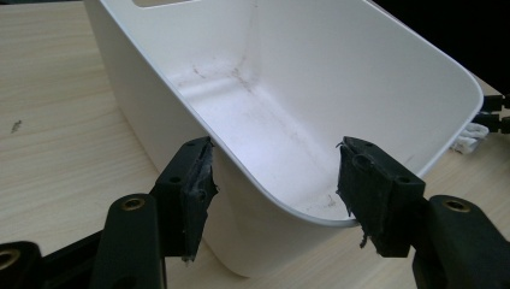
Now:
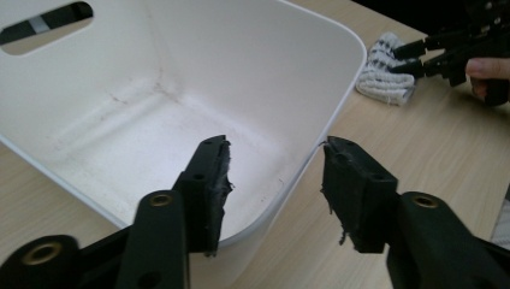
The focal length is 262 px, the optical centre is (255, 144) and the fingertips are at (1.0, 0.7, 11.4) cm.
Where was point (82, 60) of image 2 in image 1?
[184, 30]
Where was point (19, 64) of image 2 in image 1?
[137, 14]
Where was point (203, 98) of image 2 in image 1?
[275, 94]
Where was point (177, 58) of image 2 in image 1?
[263, 52]
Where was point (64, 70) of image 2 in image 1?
[168, 34]
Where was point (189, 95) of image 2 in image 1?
[262, 88]
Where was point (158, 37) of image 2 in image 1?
[252, 29]
